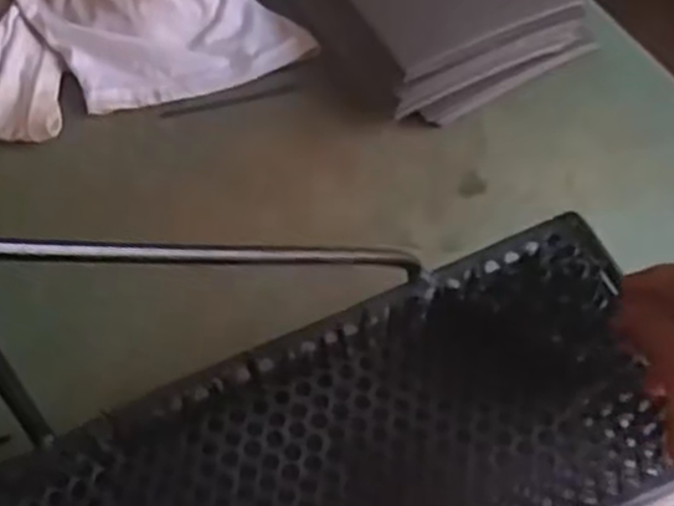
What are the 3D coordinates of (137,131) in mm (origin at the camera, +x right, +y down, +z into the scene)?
(-143, -87, 637)

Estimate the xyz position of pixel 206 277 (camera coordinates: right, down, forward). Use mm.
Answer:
(-83, 16, 570)

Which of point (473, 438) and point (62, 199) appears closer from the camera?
point (473, 438)

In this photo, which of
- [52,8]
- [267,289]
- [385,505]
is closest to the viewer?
[385,505]

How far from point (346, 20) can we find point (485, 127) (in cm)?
13.2

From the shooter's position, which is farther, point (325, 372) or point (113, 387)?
point (113, 387)

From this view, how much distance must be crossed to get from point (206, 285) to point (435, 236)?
0.497ft

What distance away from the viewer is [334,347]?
453mm

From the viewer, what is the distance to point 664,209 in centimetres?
63.2

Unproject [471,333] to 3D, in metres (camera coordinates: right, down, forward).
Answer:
(0.067, 0.041, 0.468)

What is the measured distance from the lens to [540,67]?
2.229 ft

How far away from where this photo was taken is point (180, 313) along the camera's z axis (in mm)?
563

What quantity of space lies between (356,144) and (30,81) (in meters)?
0.236

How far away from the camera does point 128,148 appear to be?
63.0 cm

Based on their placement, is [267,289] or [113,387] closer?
[113,387]

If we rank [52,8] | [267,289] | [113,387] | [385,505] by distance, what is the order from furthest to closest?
[52,8] → [267,289] → [113,387] → [385,505]

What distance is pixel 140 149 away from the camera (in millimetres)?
629

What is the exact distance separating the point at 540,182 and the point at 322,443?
28.5 cm

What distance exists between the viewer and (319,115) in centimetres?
63.7

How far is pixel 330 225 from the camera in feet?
1.953

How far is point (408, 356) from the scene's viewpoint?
1.515ft

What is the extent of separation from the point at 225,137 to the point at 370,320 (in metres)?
0.224

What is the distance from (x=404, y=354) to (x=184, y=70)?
0.305m
